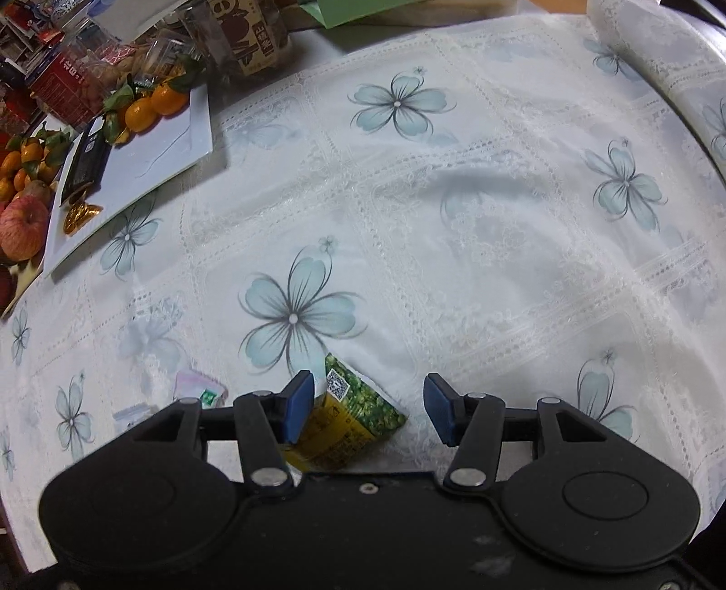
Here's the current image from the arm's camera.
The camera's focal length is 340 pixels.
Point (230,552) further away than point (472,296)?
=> No
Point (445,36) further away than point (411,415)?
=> Yes
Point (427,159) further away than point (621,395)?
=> Yes
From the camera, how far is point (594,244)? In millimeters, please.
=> Point (594,244) has a depth from the camera of 178 mm.
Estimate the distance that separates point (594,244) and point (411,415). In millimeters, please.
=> Point (411,415) lies at a distance from point (594,244) of about 154 mm.
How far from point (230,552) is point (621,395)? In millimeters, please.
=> The distance from point (621,395) to point (230,552) is 205 mm.
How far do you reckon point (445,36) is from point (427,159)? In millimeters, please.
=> A string stretched from point (445,36) to point (427,159) would measure 170 mm.
